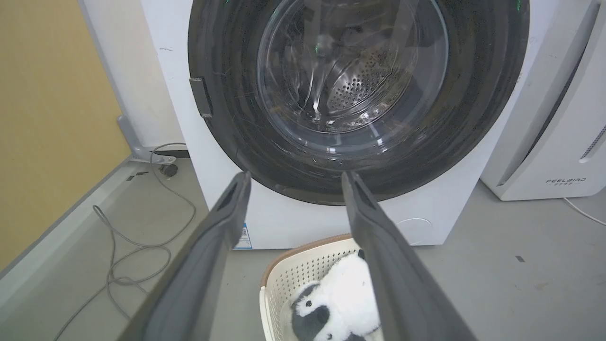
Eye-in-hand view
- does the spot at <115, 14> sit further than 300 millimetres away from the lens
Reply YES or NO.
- YES
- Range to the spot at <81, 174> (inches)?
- 30.7 inches
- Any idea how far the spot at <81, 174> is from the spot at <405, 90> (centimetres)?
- 103.9 centimetres
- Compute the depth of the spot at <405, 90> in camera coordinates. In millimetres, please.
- 423 millimetres
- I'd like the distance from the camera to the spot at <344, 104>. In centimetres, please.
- 44.5 centimetres
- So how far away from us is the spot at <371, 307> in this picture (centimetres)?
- 43.3 centimetres
